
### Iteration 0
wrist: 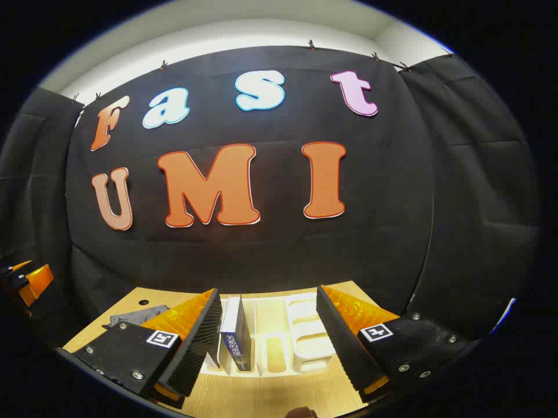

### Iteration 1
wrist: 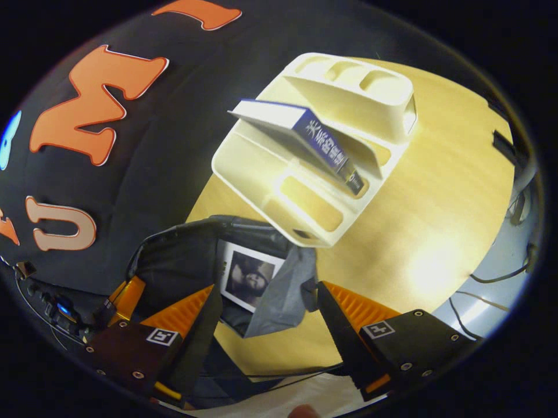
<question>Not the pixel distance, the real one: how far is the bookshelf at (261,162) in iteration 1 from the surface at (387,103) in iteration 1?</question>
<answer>28.1 cm</answer>
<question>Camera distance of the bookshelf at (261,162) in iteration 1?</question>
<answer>38.3 cm</answer>

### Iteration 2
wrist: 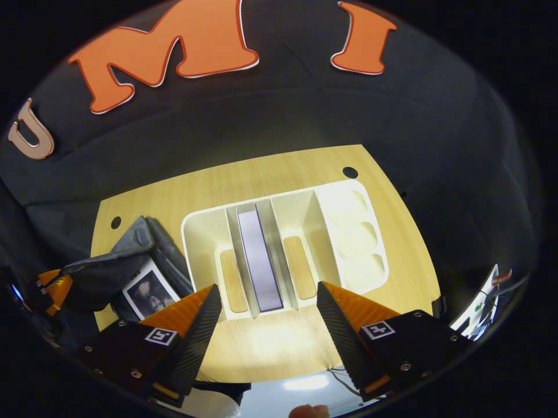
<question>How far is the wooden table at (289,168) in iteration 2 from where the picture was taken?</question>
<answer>60.7 cm</answer>
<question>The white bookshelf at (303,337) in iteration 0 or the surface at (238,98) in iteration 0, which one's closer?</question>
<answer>The white bookshelf at (303,337) in iteration 0</answer>
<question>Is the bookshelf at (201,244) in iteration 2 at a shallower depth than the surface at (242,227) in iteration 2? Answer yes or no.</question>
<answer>No</answer>
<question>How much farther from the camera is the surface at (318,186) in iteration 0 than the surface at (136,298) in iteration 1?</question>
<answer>45.8 cm</answer>
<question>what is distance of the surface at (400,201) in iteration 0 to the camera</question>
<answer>68.4 cm</answer>
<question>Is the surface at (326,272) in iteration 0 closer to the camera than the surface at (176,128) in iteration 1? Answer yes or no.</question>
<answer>No</answer>
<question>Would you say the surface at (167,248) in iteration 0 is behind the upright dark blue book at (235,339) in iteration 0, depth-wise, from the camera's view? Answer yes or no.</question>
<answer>Yes</answer>
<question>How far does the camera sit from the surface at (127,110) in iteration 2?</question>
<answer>25.6 cm</answer>
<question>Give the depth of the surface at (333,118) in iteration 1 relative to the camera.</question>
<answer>36.5 cm</answer>
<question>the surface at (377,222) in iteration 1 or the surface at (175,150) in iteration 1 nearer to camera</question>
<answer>The surface at (377,222) in iteration 1</answer>
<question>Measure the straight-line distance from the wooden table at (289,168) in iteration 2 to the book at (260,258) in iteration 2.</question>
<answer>45.3 cm</answer>
